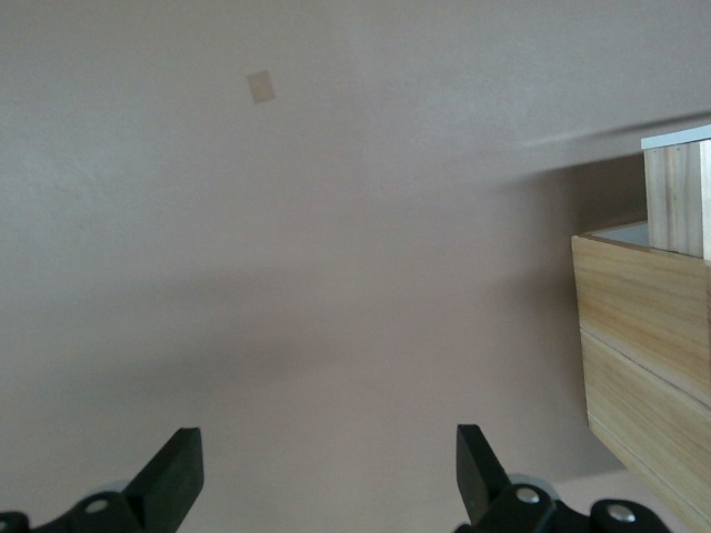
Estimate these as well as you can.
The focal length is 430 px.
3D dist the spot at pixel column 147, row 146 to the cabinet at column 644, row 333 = 53.4 cm.
